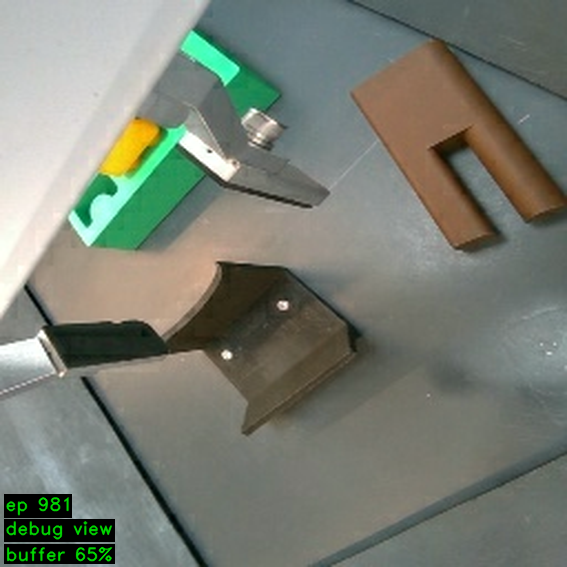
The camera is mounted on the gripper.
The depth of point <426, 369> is 28.4 cm.
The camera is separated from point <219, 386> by 38.1 cm.
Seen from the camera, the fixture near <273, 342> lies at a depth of 34.3 cm.
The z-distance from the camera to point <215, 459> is 38.2 cm.
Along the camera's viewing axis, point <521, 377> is 25.4 cm out.
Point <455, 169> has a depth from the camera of 27.6 cm.
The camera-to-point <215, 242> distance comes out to 38.6 cm.
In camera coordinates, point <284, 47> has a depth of 34.9 cm.
